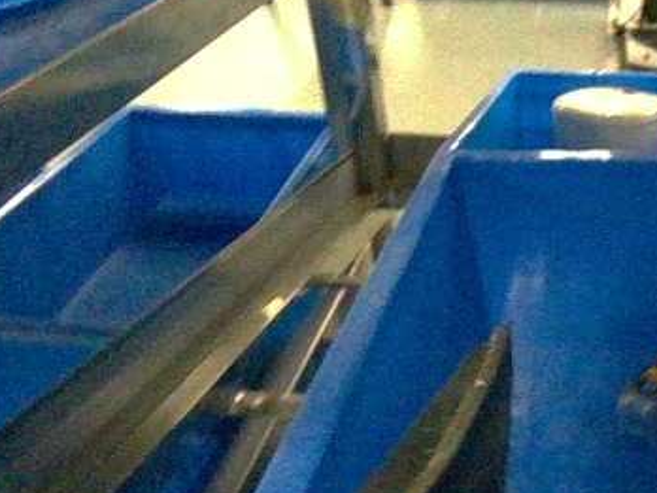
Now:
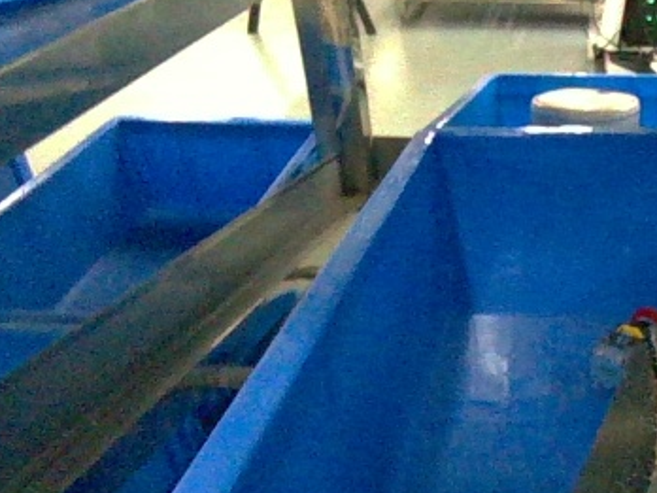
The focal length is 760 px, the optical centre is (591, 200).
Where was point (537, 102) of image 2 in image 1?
[558, 105]
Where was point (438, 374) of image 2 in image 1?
hidden
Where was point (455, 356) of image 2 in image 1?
hidden
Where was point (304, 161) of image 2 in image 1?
[319, 158]
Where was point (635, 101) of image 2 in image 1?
out of view
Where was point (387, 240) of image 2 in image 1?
[404, 296]
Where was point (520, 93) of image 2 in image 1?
[540, 93]
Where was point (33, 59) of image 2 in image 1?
[28, 83]
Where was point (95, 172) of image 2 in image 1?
[107, 164]
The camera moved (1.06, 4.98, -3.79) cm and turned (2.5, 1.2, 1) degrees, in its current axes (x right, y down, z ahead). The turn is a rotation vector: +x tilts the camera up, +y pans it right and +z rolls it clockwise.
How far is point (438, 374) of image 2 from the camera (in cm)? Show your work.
Match in image 1: hidden, so can't triangulate
Estimated depth ≈ 58.2 cm
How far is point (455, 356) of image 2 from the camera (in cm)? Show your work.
Match in image 1: hidden, so can't triangulate
Estimated depth ≈ 62.2 cm
